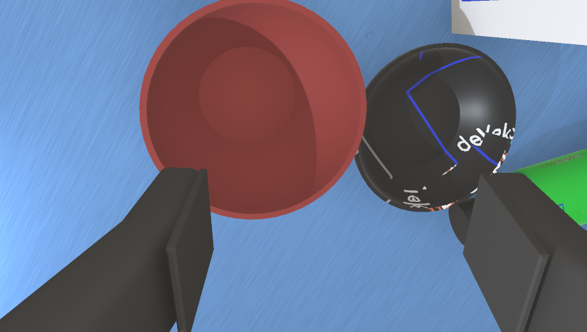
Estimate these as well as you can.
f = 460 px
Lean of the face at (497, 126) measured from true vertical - 25°
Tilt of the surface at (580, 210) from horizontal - 2°
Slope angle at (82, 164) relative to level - 0°
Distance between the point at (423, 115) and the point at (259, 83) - 11 cm
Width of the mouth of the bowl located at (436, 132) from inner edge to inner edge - 10 cm
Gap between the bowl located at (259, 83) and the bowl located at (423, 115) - 1 cm
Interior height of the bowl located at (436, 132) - 3 cm
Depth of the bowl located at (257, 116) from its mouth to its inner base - 5 cm
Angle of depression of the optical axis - 69°
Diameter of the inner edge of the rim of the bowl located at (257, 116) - 10 cm
